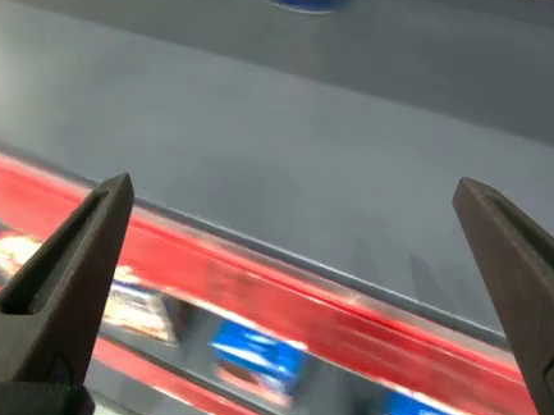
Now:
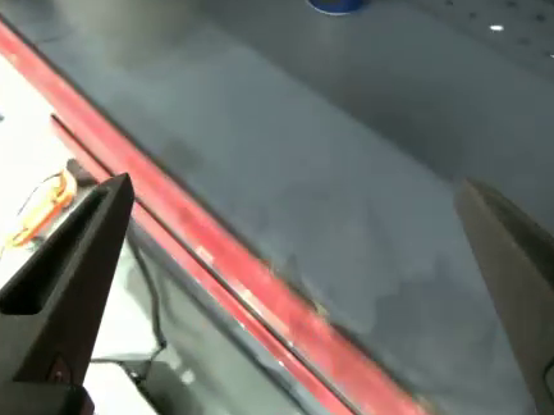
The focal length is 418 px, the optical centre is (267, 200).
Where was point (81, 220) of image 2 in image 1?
on the gripper
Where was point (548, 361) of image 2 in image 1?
on the gripper
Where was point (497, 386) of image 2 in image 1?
out of view
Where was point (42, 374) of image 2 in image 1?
on the gripper
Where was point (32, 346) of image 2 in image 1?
on the gripper
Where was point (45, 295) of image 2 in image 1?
on the gripper
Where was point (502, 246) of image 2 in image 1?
on the gripper
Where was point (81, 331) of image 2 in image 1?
on the gripper
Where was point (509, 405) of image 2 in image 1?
out of view
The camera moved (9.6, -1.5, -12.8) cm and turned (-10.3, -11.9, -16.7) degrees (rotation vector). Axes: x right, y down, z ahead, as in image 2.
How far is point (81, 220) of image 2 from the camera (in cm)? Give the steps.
Match in image 1: it moves with the camera, so can't triangulate
Estimated depth ≈ 9.9 cm
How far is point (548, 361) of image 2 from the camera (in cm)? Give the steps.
Match in image 1: it moves with the camera, so can't triangulate
Estimated depth ≈ 8.2 cm
